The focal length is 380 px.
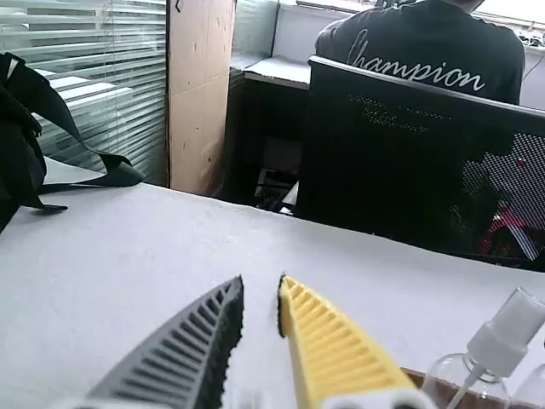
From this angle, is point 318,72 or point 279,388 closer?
point 279,388

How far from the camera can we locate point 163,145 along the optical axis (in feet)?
3.584

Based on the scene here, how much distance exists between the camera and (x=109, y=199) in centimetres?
47.9

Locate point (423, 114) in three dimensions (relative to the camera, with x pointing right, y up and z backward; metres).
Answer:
(0.191, 0.115, -0.490)

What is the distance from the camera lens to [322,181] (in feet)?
2.023

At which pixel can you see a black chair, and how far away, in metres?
(409, 163), 0.547 metres

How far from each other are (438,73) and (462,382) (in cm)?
71.0

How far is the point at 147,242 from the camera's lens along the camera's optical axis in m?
0.412

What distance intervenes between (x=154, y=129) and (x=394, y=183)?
27.48 inches

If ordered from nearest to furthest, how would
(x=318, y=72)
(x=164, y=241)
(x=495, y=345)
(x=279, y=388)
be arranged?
1. (x=495, y=345)
2. (x=279, y=388)
3. (x=164, y=241)
4. (x=318, y=72)

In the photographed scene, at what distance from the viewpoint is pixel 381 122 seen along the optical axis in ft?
1.708

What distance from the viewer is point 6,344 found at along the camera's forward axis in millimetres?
283

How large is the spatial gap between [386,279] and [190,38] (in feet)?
3.058

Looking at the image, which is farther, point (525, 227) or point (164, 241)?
point (525, 227)

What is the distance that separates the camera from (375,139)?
1.775 feet

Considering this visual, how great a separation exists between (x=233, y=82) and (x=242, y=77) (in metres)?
0.102

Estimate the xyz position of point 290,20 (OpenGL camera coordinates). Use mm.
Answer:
(94, 967, -2025)

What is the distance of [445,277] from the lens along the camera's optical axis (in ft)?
1.420
